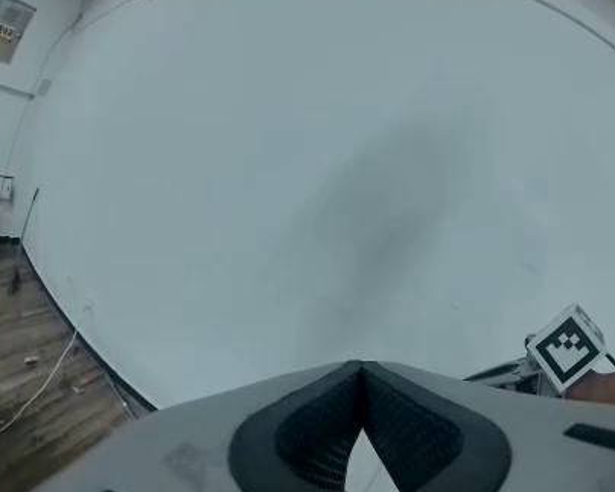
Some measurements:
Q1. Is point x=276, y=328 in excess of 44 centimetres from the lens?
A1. Yes.

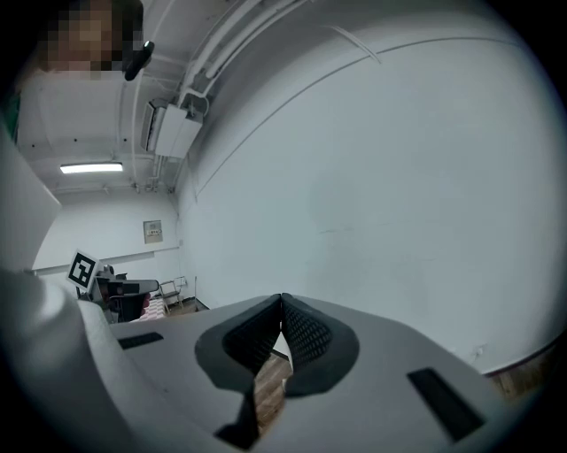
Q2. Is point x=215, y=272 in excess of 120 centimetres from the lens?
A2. Yes.

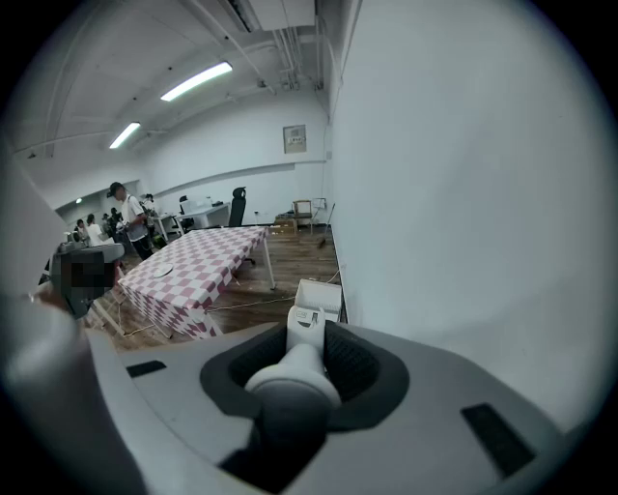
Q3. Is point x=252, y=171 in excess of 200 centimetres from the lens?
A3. Yes.

